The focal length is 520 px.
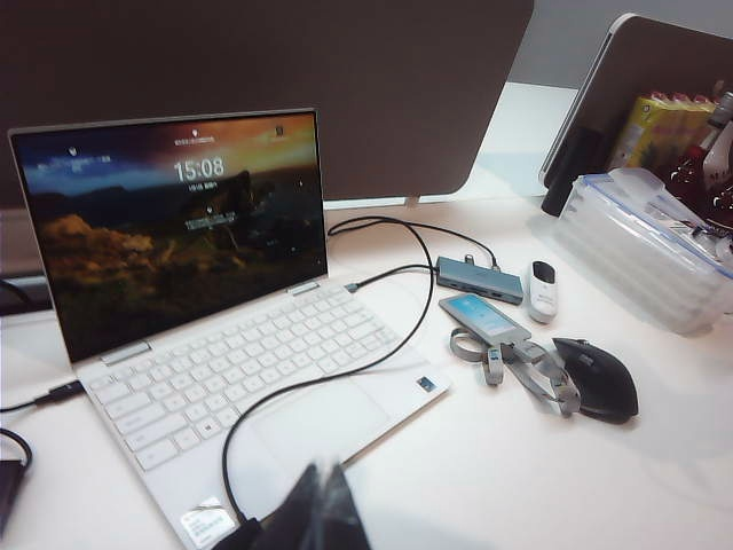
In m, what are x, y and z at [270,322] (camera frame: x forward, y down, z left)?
(0.558, 0.050, 0.113)

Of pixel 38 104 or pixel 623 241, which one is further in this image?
pixel 623 241

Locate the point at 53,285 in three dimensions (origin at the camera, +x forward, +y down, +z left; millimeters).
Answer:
(431, 8, 266)

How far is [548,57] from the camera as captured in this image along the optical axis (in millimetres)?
1925

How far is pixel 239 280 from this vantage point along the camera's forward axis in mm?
560

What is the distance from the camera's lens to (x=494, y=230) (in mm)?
879

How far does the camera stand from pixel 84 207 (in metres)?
0.434

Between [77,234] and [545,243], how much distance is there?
0.701 meters

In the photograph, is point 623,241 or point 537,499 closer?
point 537,499

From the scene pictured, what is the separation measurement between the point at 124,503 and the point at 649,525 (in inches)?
17.67

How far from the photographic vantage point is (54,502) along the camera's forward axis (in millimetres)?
372

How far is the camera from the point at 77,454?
0.404 meters

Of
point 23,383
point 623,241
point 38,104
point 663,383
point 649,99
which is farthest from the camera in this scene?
point 649,99

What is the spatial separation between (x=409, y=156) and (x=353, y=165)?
0.317 ft

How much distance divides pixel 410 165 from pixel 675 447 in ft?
1.670

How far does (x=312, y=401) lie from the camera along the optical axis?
1.605 ft

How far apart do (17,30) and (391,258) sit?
0.476m

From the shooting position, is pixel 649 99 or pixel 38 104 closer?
pixel 38 104

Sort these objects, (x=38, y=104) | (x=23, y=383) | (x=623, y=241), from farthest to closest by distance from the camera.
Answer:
(x=623, y=241) > (x=38, y=104) > (x=23, y=383)

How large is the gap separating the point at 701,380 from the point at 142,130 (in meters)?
0.714

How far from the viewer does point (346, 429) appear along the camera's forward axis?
47.4 centimetres

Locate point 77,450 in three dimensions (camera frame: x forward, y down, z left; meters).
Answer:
(0.406, 0.136, 0.232)

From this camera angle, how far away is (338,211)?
800 mm
